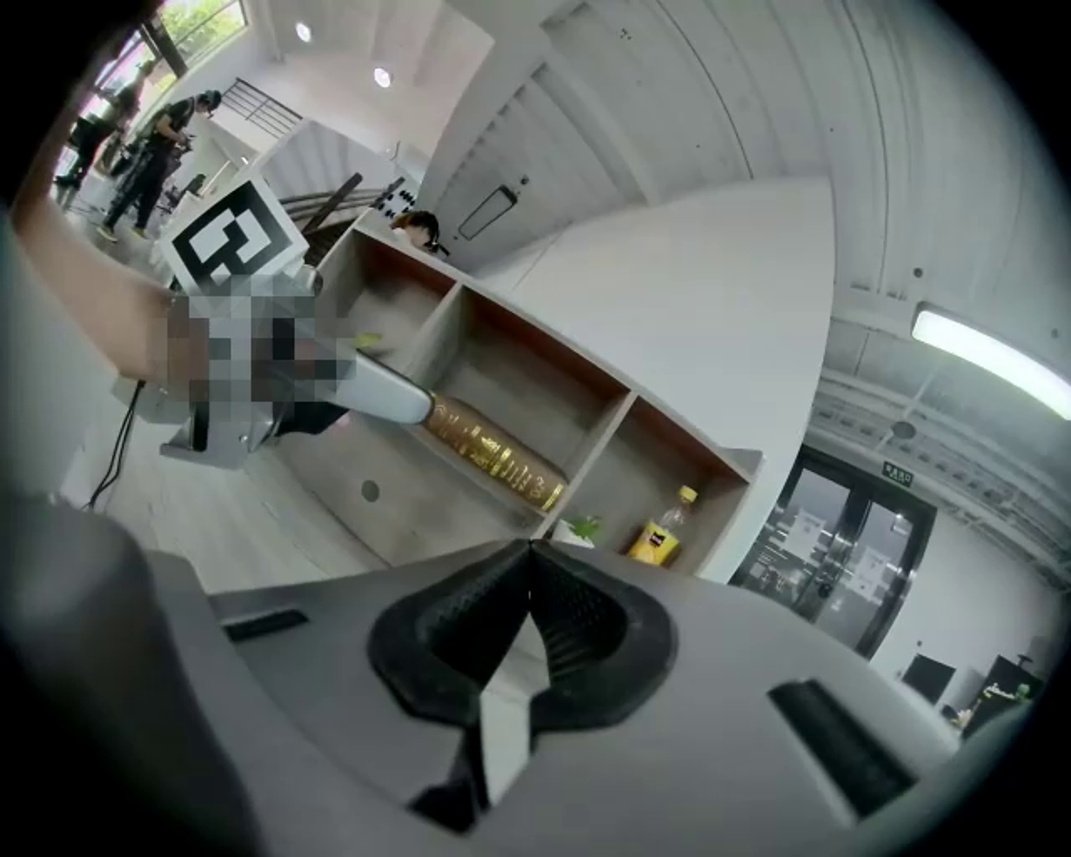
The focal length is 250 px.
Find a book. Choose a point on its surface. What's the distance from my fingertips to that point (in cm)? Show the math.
Where the fingertips would meet: pixel (521, 540), depth ≈ 10.7 cm
Book: pixel (494, 451), depth ≈ 30.9 cm
Ahead = object depth − fingertip depth = 30.9 − 10.7 = 20.2 cm
Right of the fingertips ≈ -4.6 cm
Down from the fingertips ≈ -1.7 cm
Total distance = √(ahead² + right² + down²) = √(20.2² + (-4.6)² + (-1.7)²) = 20.8 cm
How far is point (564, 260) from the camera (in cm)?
157.2
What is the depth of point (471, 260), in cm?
340.6
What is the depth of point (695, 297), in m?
0.73
